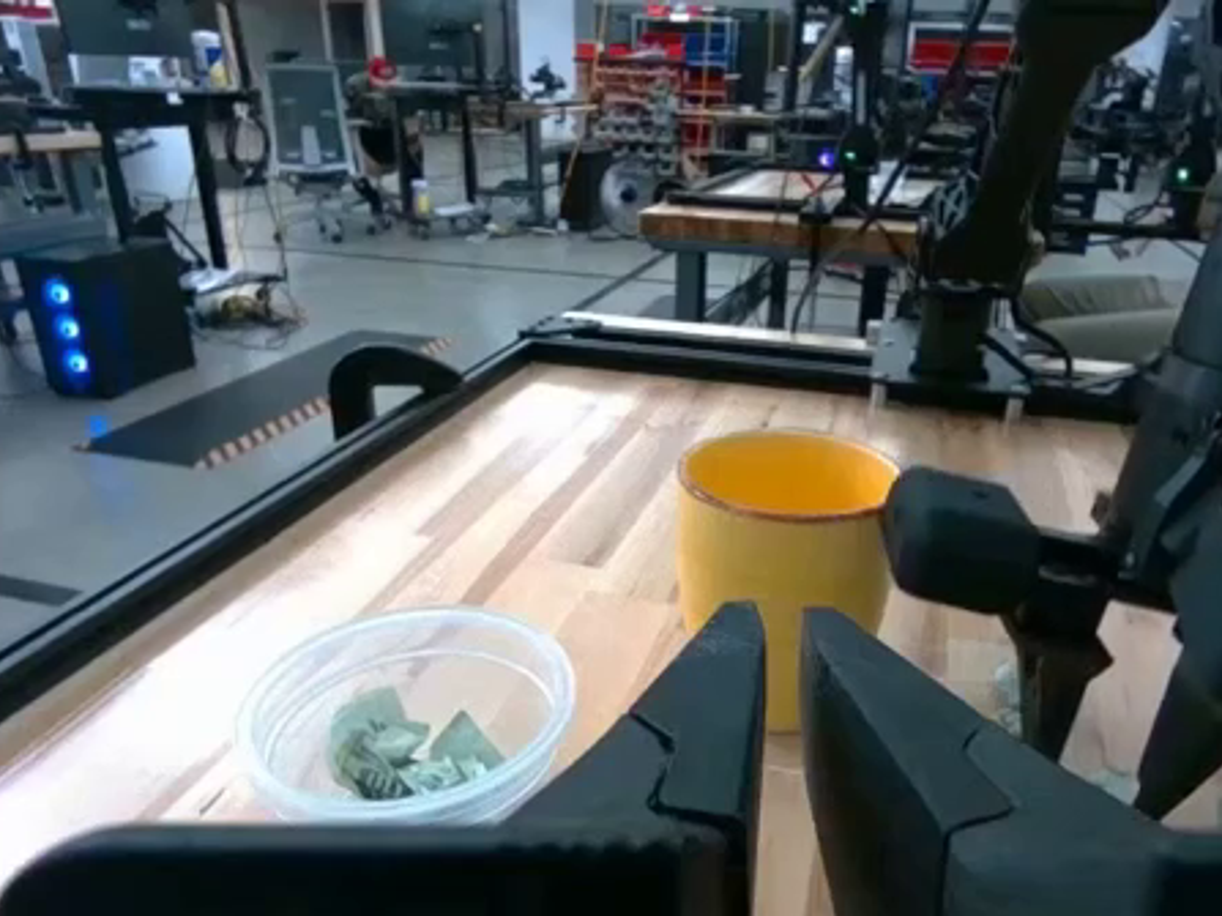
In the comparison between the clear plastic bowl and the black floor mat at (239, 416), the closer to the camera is the clear plastic bowl.
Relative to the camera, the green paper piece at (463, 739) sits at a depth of 32.9 cm.
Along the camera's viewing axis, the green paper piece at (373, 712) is 31.5 cm out.
